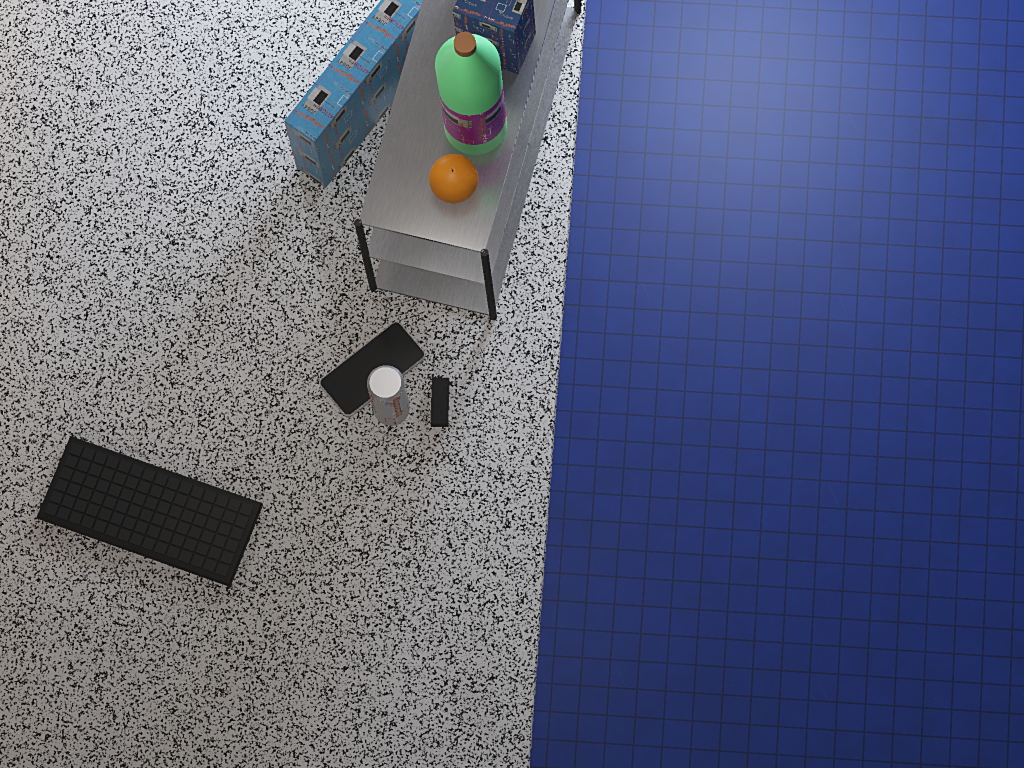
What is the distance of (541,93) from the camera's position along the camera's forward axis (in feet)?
17.886

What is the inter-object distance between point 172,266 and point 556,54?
0.654 metres

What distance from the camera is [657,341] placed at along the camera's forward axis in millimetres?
6219

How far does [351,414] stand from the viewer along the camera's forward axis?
5.470 m

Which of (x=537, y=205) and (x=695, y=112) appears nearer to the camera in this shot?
(x=537, y=205)

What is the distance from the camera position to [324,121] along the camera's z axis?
5401 millimetres

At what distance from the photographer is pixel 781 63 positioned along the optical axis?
635.3cm

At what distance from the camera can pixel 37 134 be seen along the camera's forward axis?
5.622 meters

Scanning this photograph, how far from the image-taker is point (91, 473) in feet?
17.876

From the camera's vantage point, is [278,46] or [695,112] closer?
[278,46]

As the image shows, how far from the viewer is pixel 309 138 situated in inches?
212.39

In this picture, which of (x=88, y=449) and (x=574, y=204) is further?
(x=574, y=204)

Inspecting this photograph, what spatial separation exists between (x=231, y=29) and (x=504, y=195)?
548 mm

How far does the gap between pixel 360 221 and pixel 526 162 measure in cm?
40.9

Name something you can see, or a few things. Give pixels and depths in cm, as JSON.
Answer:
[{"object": "box", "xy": [499, 26], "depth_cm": 516.0}]

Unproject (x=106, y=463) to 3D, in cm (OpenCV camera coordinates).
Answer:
(-58.7, 11.5, 545.2)

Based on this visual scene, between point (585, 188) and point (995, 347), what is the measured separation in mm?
731

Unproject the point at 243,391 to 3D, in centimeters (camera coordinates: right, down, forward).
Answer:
(-39.2, 1.1, 549.4)
